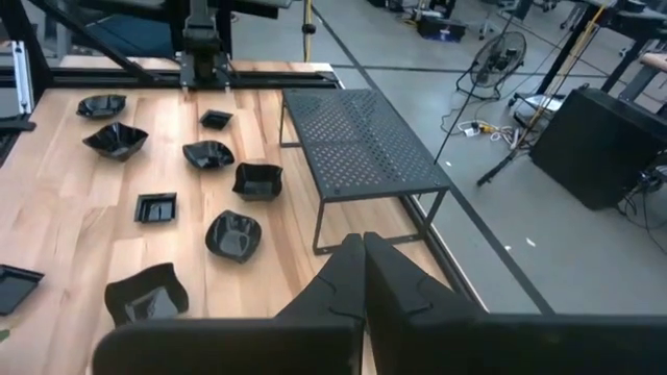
Q1. If one sentence says the glossy black mini plate located at (144, 297) is not left of centre and another says the glossy black mini plate located at (144, 297) is not right of centre, which sentence is wrong, the first or the second?
a. the second b. the first
A1. b

Q2. Which way should the wrist camera pan, right or left, to push the glossy black mini plate located at (144, 297) out of the image soonest?
a. left b. right
A2. b

